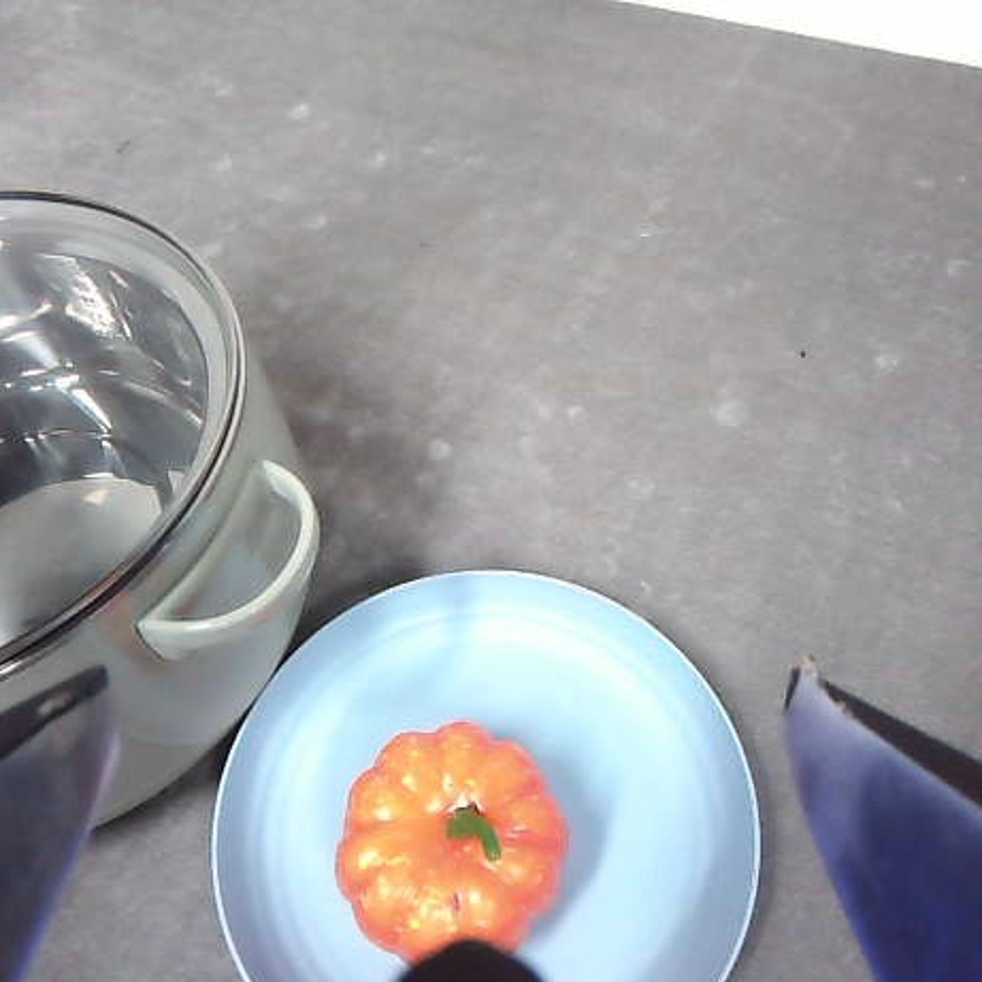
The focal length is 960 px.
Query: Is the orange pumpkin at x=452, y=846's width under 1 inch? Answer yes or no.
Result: no
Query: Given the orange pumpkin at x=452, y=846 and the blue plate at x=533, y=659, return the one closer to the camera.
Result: the orange pumpkin
